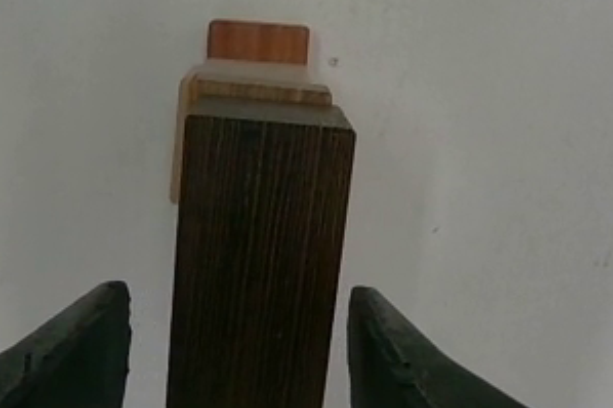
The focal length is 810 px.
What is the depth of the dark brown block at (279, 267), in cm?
14.8
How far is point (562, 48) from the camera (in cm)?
25.0
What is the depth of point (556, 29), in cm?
24.9
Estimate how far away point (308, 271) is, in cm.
14.5
